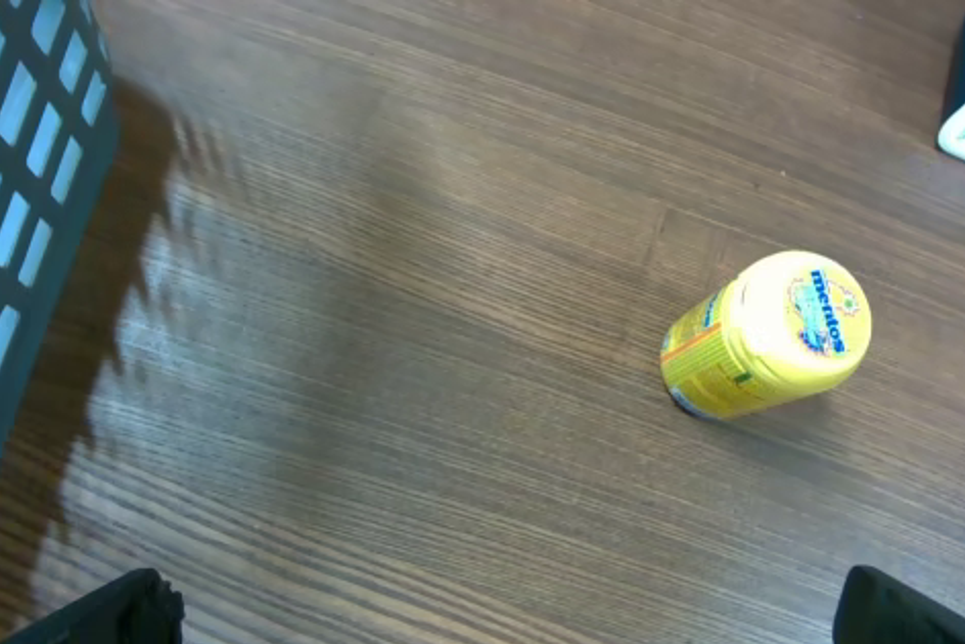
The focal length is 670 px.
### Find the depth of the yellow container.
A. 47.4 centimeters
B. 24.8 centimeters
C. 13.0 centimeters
B. 24.8 centimeters

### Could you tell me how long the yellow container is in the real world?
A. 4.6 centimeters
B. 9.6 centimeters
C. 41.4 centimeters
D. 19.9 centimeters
B. 9.6 centimeters

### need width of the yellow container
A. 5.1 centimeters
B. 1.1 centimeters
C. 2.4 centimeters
A. 5.1 centimeters

